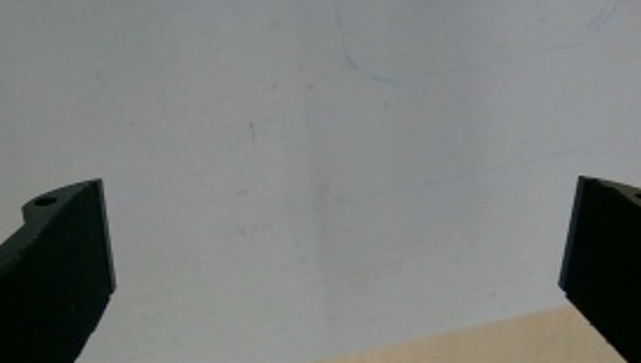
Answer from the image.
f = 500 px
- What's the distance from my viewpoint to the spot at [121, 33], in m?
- 0.276 m.
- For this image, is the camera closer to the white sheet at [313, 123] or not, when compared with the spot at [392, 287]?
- Yes.
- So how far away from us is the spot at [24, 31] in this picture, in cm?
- 26.6 cm.
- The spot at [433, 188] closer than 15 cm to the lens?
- No.
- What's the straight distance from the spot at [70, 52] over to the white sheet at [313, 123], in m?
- 0.149 m.
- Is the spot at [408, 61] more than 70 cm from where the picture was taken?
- No.
